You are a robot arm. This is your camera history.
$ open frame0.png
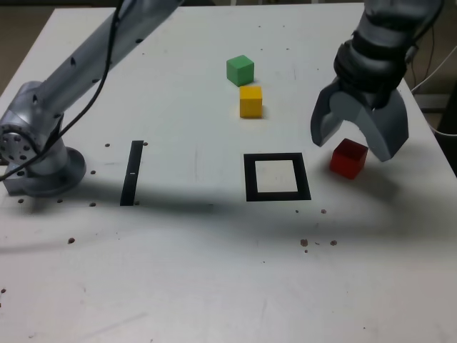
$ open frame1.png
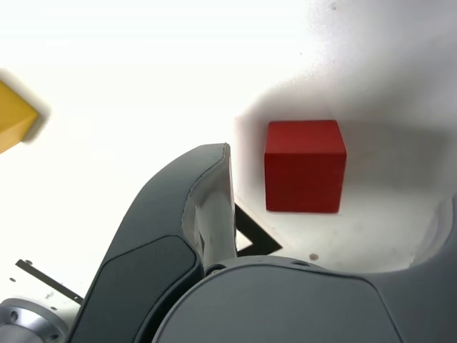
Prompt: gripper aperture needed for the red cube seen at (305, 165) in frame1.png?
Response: 0.040 m

